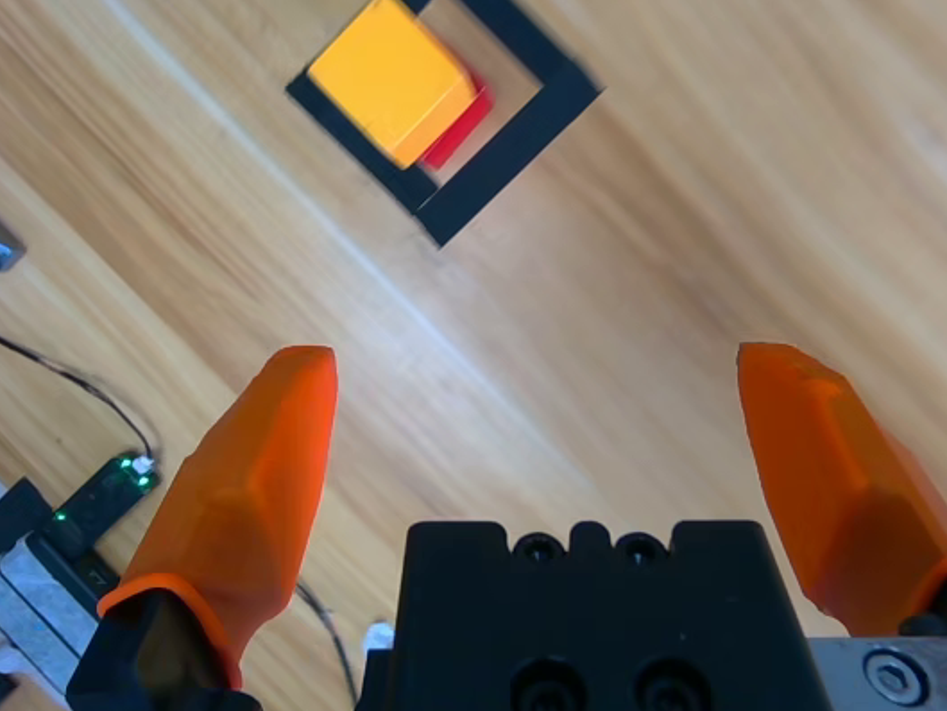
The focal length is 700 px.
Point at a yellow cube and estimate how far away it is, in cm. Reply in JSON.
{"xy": [385, 72], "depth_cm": 23.9}
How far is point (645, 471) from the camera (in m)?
0.33
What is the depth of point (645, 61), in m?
0.31
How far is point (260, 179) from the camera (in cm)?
32.4
